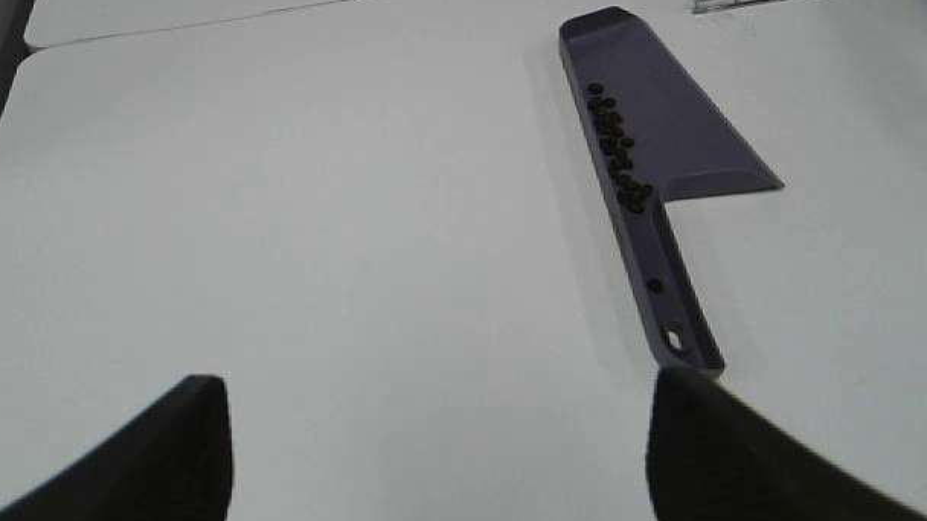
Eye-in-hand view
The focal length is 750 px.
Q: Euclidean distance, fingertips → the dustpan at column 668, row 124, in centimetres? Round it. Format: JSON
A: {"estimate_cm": 44}
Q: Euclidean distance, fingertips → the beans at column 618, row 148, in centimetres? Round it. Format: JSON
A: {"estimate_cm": 41}
